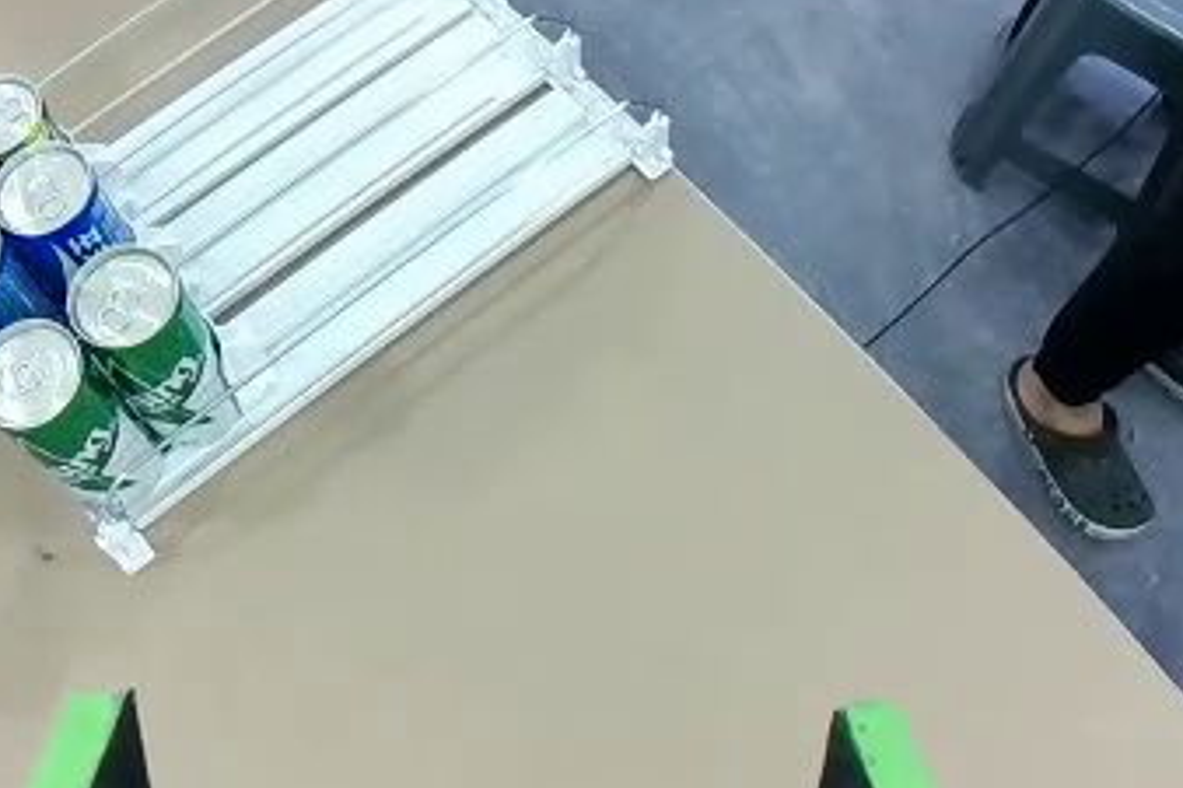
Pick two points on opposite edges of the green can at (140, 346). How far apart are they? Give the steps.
True span: about 5.1 cm
Endpoints: (104, 370), (198, 309)
Apparent span = sqrt((198 - 104)^2 + (370 - 309)^2) = 112 px
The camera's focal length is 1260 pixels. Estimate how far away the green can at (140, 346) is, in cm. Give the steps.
Distance from the camera = focal length * true span / apparent span = 1260 * 5.1 / 112 = 57.4 cm
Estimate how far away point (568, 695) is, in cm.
60.1
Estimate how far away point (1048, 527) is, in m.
1.506
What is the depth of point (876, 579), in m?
0.611
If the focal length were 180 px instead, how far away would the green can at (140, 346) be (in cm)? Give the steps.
Distance from the camera = focal length * true span / apparent span = 180 * 5.1 / 112 = 8.2 cm
